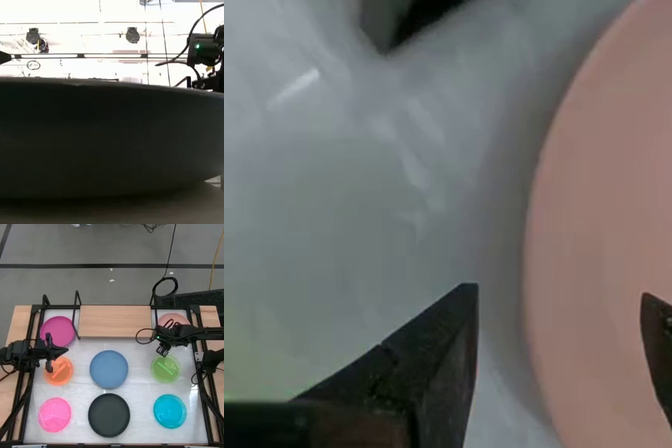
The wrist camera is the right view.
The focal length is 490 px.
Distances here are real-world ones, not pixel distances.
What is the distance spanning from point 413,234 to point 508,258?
3.1 centimetres

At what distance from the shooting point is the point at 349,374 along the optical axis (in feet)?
0.22

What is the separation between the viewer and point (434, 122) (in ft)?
0.48

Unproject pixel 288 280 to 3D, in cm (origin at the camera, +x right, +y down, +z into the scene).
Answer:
(-4.3, 1.5, 14.2)

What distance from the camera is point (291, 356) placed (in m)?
0.14

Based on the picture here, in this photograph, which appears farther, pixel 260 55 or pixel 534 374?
pixel 534 374

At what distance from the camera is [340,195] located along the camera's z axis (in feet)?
0.47

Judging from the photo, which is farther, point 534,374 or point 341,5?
point 534,374

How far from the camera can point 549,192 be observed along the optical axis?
147 mm

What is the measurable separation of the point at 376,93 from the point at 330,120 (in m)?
0.01

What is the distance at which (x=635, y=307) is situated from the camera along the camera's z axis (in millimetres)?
164

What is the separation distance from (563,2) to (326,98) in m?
0.08

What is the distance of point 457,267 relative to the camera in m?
0.15

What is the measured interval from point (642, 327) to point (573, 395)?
69 millimetres

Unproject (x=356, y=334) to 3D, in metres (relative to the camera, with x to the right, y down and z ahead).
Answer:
(-0.026, 0.032, 0.147)

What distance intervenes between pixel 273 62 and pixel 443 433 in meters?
0.11

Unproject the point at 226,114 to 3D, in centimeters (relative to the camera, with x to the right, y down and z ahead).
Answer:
(-5.7, -2.8, 13.4)

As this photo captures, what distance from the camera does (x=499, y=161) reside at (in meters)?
0.15

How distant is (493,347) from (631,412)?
0.06m

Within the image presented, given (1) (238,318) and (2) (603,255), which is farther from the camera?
(2) (603,255)

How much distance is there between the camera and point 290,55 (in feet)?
0.45
